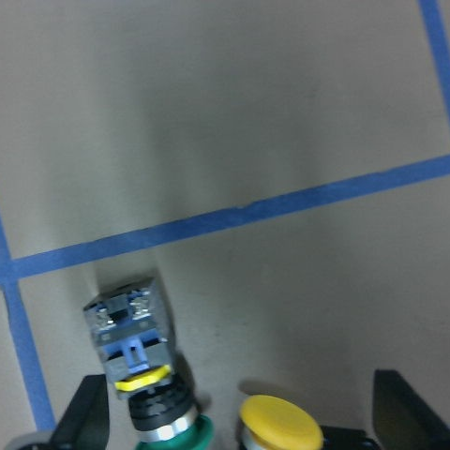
- Along the approach axis only, how far from the fingertips to the yellow button seen at 282,427? (in cm) Roughly is fine. Number only.
= 3
- Gripper aimed at the yellow button seen at 282,427, within 2 centimetres? Write 1 for yes and 0 for no.
= 0
